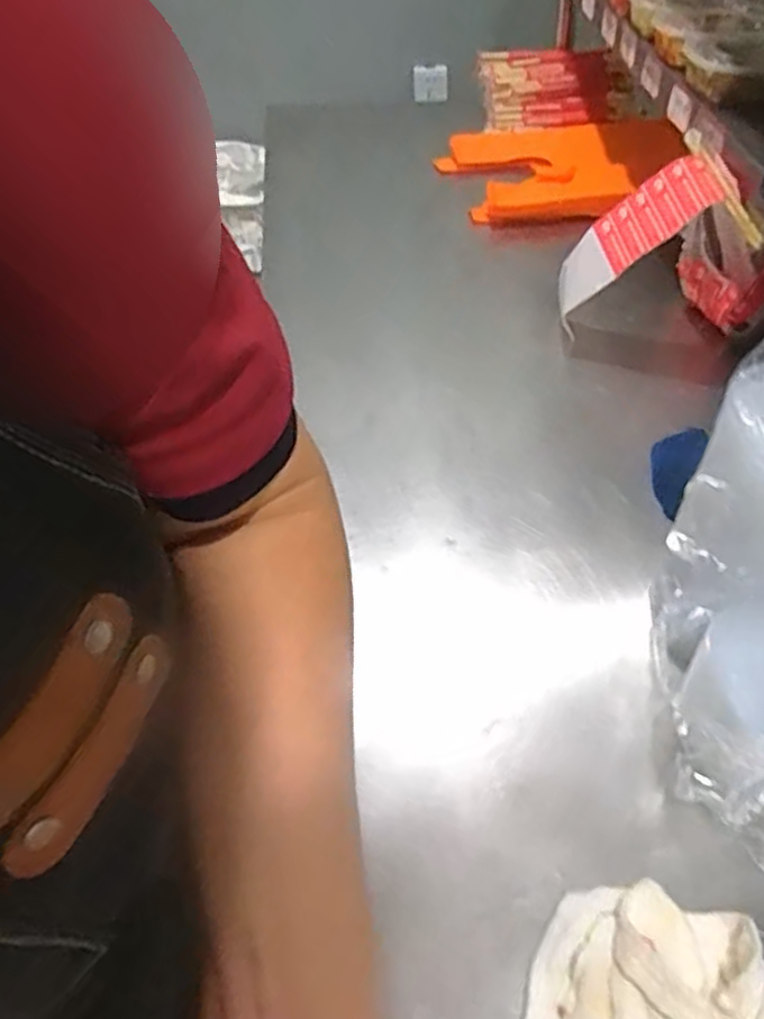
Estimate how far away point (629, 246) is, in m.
0.802
